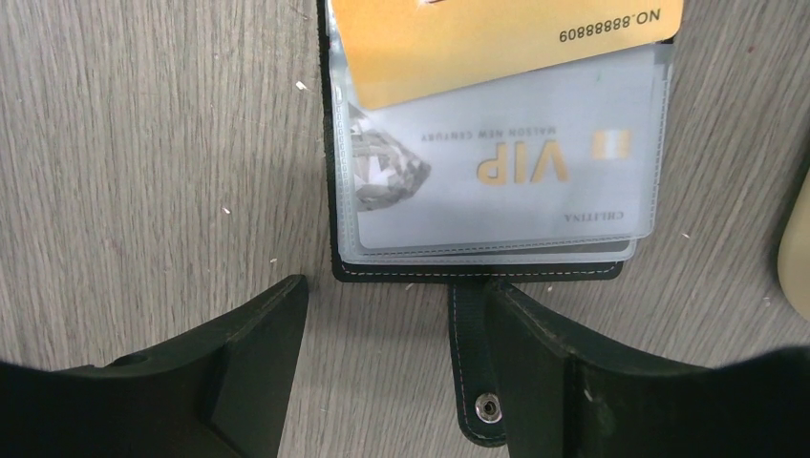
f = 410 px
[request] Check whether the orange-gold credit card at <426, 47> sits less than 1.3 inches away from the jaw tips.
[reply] No
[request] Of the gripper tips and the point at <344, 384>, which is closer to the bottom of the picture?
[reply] The point at <344, 384>
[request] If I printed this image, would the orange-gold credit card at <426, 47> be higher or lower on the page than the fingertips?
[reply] Higher
